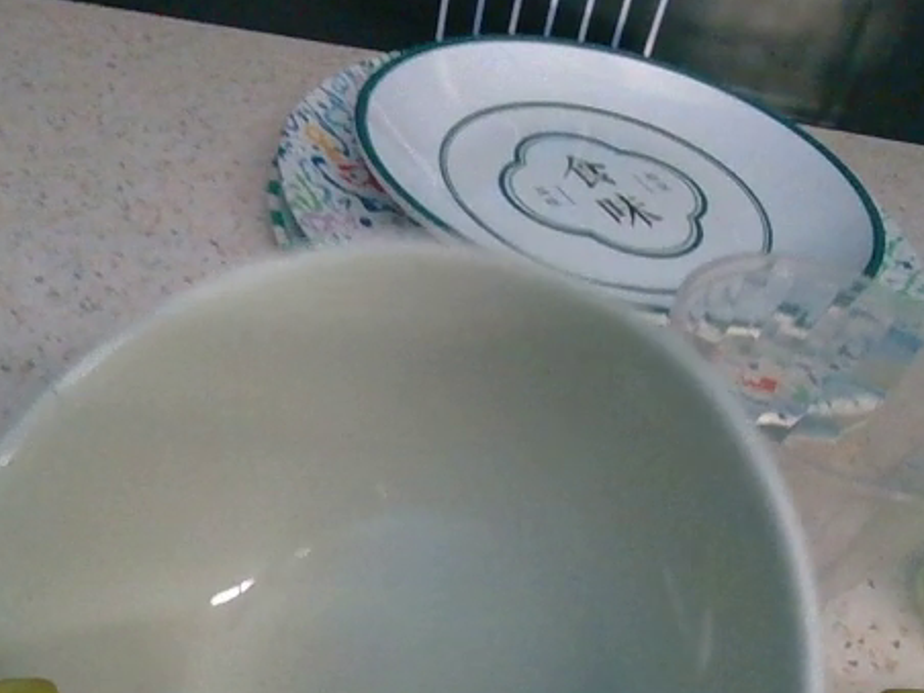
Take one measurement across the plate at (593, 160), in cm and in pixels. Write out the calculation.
Actual size ≈ 19.9 cm
Edges: (366, 80), (880, 269)
Size in pixels = √((880 − 366)² + (269 − 80)²) = 548 px
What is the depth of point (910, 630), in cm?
21.8
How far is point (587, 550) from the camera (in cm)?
11.7
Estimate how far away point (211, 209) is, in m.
0.30
